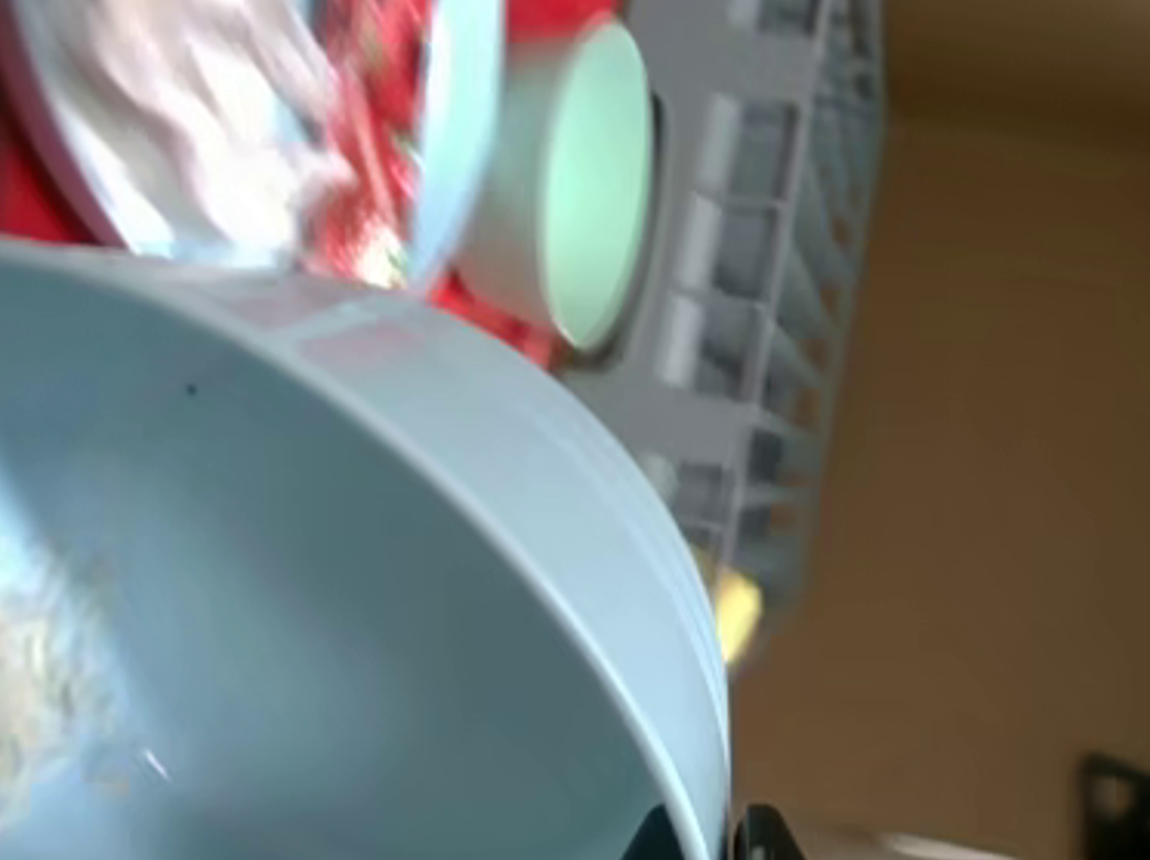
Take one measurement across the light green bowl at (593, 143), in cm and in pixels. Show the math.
True span ~ 11.2 cm
Opposite edges: (532, 318), (609, 23)
Apparent span = sqrt((609 - 532)**2 + (318 - 23)**2) = 305 px
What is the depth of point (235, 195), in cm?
22.1
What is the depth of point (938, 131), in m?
1.016
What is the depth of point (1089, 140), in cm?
100.8
